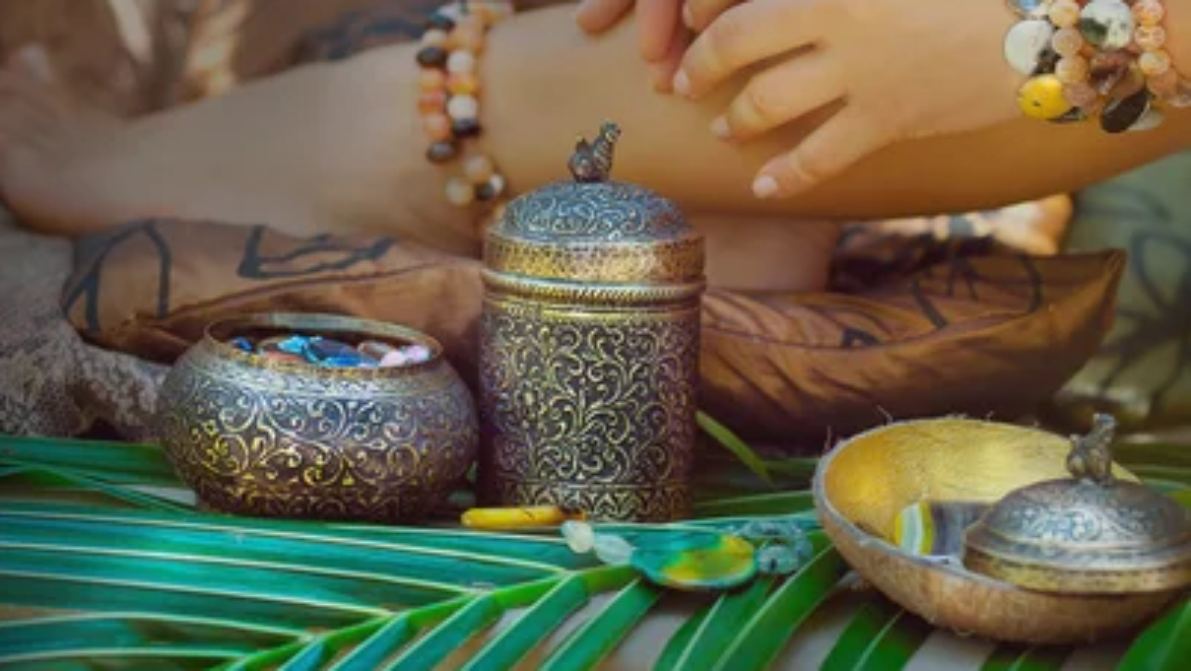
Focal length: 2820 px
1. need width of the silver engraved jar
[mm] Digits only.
73
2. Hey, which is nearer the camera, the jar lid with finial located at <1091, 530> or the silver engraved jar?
jar lid with finial
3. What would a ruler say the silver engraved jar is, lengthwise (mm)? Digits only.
130
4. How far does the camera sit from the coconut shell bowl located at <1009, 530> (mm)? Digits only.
810
